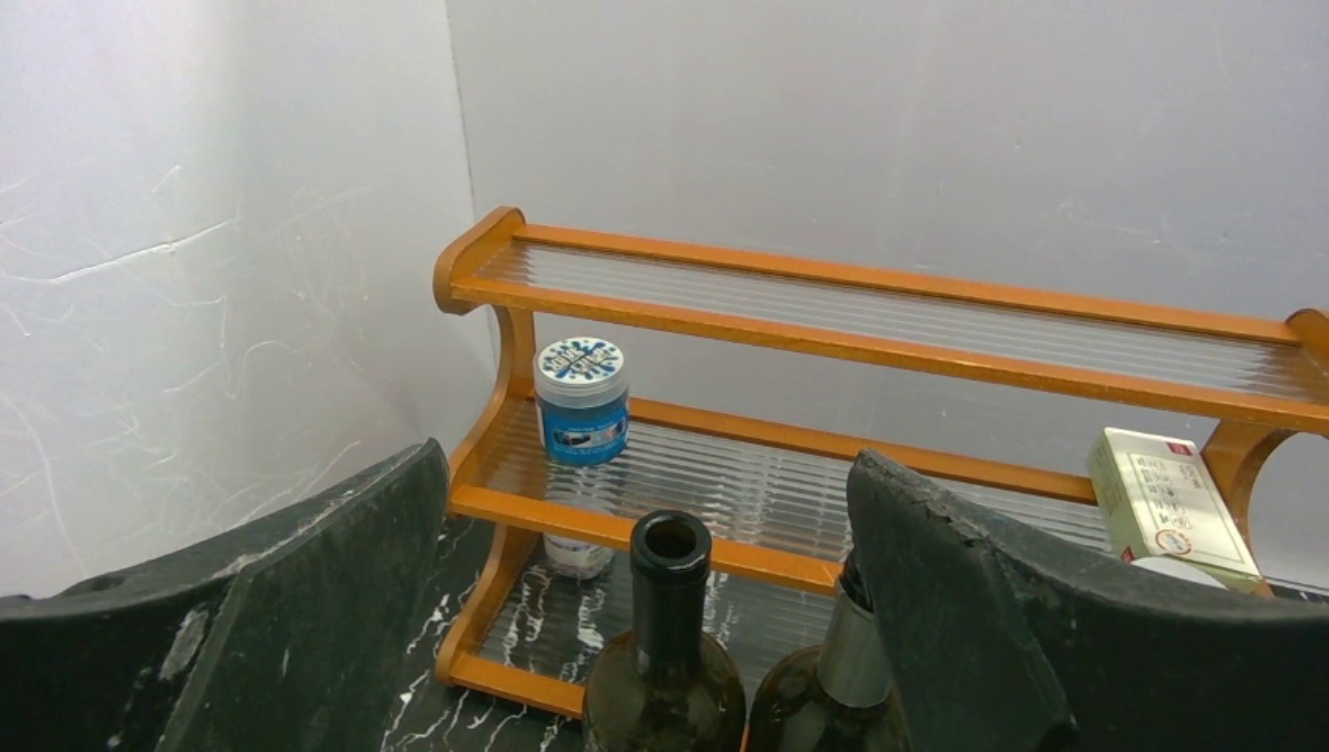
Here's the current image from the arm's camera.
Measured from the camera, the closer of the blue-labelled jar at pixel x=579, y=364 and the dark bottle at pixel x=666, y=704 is the dark bottle.
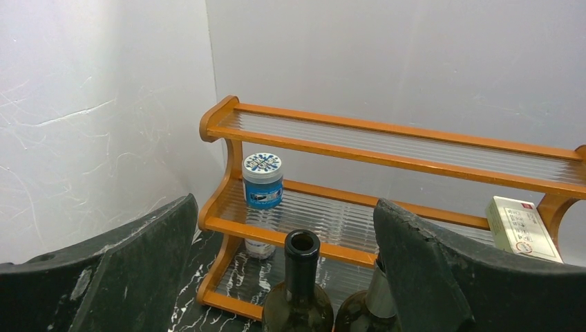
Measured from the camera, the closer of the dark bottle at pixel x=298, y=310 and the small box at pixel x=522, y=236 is the dark bottle.
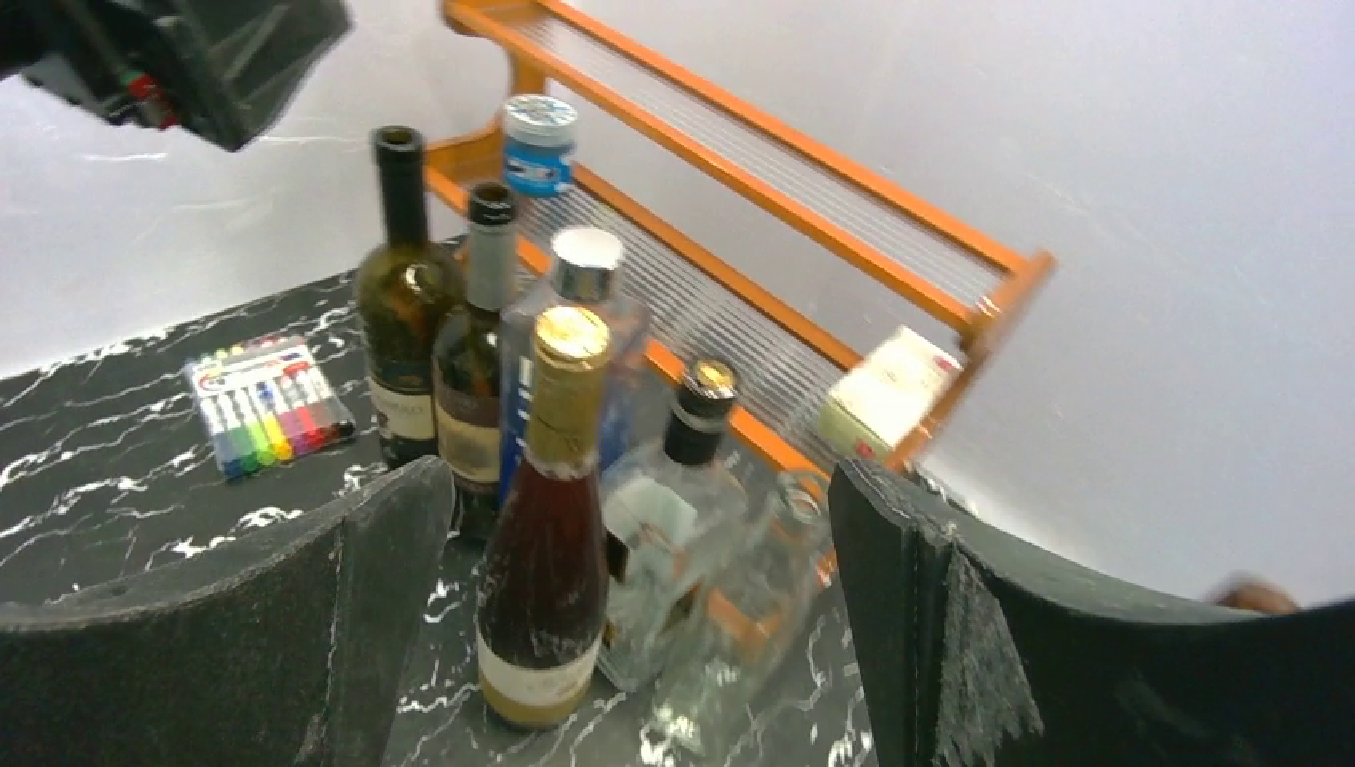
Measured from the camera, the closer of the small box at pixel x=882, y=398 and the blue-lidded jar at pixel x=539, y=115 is the small box.
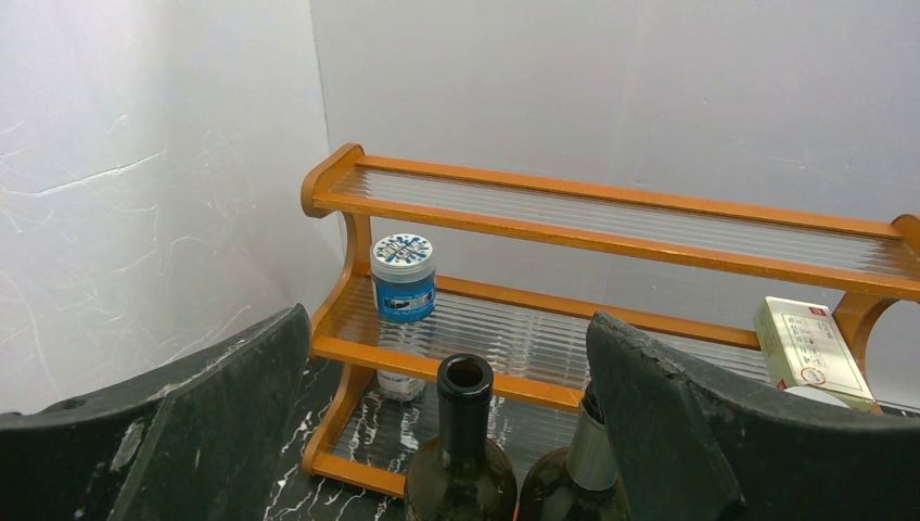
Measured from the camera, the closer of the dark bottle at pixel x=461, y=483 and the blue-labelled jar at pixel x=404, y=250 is the dark bottle.
